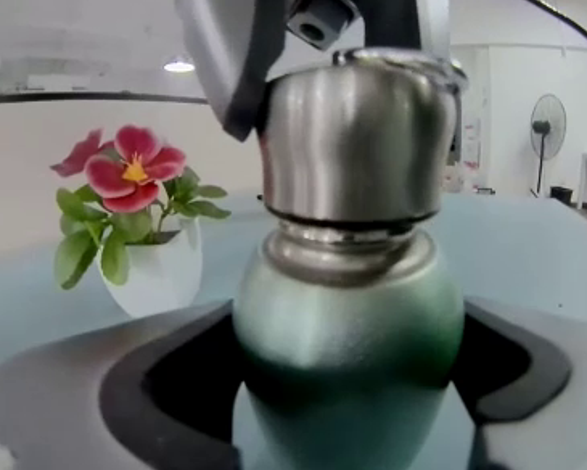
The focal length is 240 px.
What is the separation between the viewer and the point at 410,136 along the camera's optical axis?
0.174ft

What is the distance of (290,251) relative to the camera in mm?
78

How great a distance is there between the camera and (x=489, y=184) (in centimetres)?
253.5

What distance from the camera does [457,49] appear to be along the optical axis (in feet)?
7.187

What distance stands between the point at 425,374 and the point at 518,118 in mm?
3582

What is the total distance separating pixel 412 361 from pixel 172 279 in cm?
17.2

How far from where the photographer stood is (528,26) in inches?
53.12

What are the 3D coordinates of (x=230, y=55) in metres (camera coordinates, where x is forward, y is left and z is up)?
(0.037, 0.013, 0.032)

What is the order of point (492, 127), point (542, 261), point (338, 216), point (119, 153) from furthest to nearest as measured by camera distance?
1. point (492, 127)
2. point (542, 261)
3. point (119, 153)
4. point (338, 216)

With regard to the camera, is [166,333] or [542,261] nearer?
[166,333]

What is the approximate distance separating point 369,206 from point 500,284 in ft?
0.682

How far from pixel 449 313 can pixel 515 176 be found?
3.549m

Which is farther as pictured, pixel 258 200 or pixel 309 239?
pixel 258 200

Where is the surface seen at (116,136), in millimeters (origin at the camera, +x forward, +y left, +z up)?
(134, 116, 57)

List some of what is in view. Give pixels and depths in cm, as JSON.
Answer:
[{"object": "steel lid", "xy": [351, 139], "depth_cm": 5.4}]

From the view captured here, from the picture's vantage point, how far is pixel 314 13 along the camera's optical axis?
10.1 cm

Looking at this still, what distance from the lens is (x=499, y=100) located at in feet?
6.779

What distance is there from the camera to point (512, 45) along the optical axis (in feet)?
5.404
